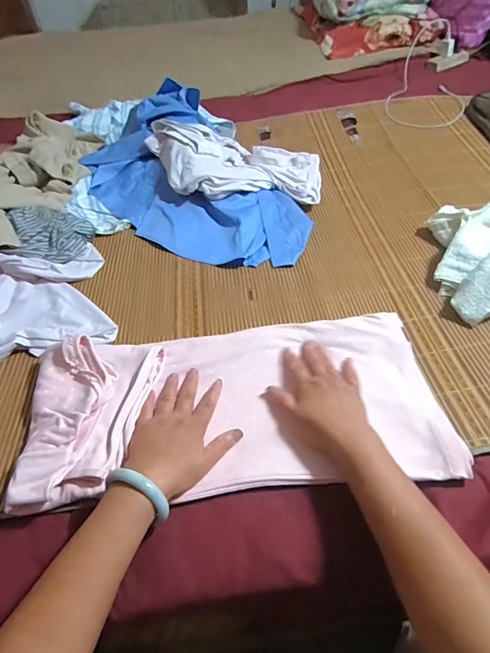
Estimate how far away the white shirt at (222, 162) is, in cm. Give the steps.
Edge pixels: (147, 147), (320, 173)
Physical span ~ 38.2 cm
Span in pixels = sqrt((320 - 147)**2 + (173 - 147)**2) = 175 px
Focal length ~ 410 px
Depth = focal length * physical span / span in pixels = 410 * 38.2 / 175 = 89.5 cm
